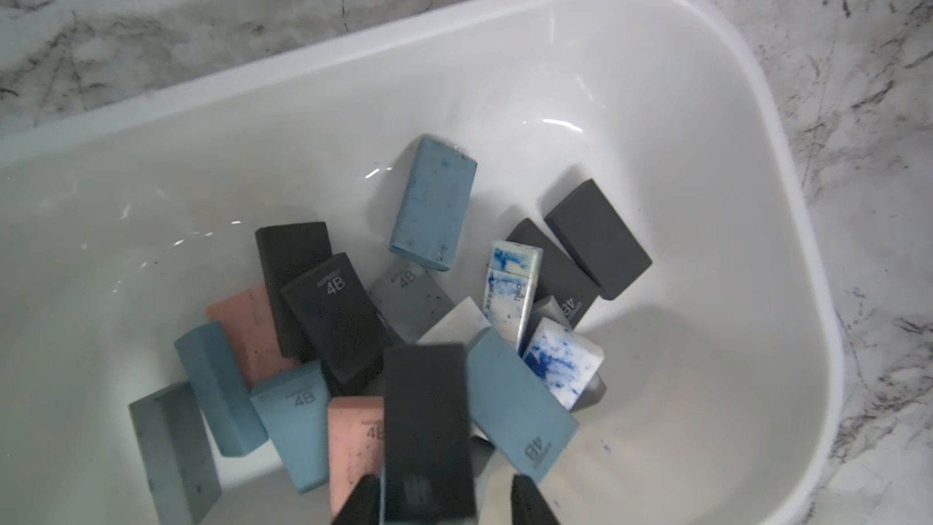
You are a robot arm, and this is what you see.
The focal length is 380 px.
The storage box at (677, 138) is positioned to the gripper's right.
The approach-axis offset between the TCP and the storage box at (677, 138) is 80 mm.
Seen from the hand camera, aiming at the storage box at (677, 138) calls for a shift up.
